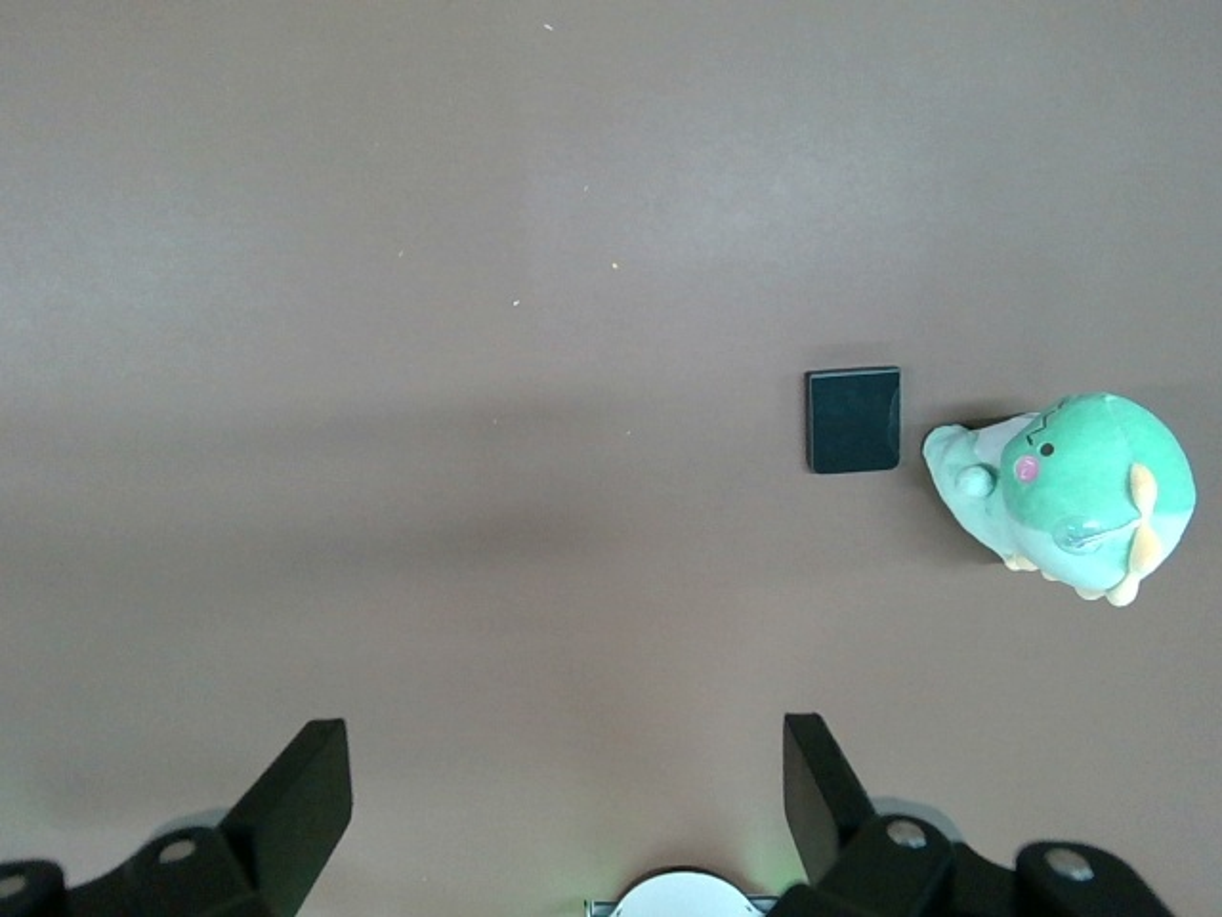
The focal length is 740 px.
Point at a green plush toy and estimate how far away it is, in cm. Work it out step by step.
Pixel: (1079, 491)
Endpoints: (998, 425), (1164, 556)
Size in pixels = √((1164 − 998)² + (556 − 425)²) = 211 px
Physical size ≈ 13.5 cm
Depth = focal length × physical size ÷ size in pixels = 740 × 13.5 ÷ 211 = 47.3 cm
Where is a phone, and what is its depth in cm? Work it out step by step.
Pixel: (850, 402)
Endpoints: (853, 369), (853, 470)
Size in pixels = 470 − 369 = 101 px
Physical size ≈ 8.2 cm
Depth = focal length × physical size ÷ size in pixels = 740 × 8.2 ÷ 101 = 60.1 cm
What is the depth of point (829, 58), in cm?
53.8
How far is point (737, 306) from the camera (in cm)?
58.3
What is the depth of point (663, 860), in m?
0.70
